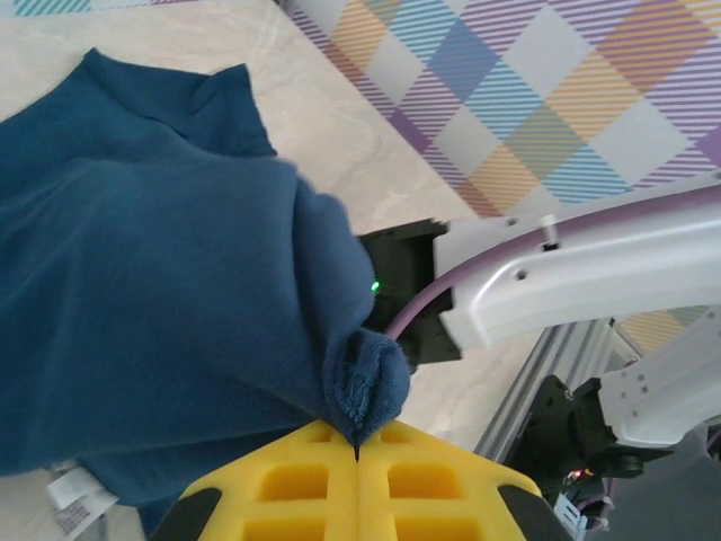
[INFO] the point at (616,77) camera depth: 56.8 centimetres
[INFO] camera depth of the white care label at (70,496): 30.9 centimetres
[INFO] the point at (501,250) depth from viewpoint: 21.8 centimetres
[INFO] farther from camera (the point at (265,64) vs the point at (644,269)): the point at (265,64)
